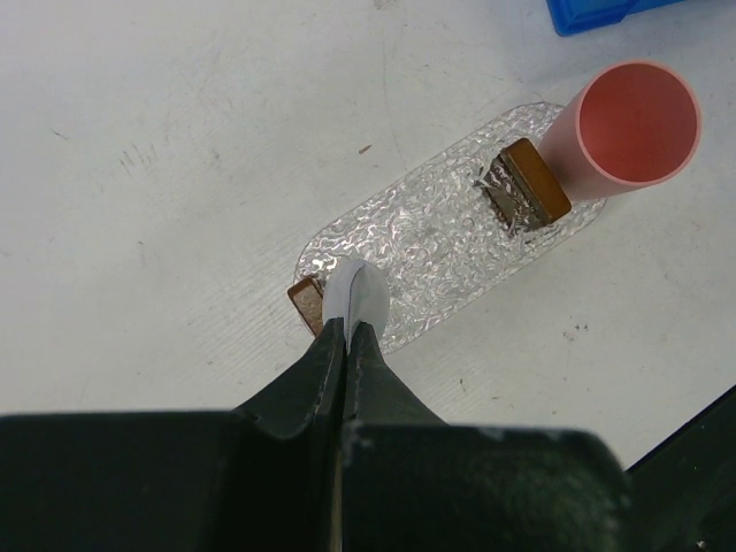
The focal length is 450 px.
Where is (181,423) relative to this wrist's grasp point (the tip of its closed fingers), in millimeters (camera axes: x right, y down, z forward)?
(-9, -7, -116)

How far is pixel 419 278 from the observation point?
374mm

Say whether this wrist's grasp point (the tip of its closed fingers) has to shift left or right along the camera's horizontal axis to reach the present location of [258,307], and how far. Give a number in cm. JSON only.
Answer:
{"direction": "left", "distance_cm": 8.3}

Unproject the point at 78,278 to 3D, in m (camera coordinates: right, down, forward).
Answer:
(-0.238, -0.002, 0.371)

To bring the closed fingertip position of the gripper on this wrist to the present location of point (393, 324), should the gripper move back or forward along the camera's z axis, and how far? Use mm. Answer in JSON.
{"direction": "forward", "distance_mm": 222}

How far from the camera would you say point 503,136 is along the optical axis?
381 mm

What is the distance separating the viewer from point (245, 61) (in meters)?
0.381

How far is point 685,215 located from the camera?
0.382m

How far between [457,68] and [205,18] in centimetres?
21.9

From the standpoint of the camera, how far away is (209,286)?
373mm

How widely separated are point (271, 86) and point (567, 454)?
1.319 feet

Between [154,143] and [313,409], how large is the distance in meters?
0.369

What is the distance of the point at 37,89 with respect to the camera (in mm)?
377

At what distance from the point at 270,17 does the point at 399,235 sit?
0.710ft

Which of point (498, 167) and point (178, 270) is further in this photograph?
point (178, 270)

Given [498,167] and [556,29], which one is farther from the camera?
[556,29]

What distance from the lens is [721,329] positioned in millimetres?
378

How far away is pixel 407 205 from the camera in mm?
377

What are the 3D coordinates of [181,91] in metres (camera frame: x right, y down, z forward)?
(-0.156, -0.160, 0.379)

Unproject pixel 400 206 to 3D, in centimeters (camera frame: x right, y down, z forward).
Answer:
(2.9, -6.2, 37.7)

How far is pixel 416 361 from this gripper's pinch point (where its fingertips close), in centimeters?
23.4

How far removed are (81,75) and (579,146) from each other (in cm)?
39.6

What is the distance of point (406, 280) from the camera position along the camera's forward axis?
374mm

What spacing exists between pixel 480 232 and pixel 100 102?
0.337 m

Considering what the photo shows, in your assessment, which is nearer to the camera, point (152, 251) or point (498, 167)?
point (498, 167)
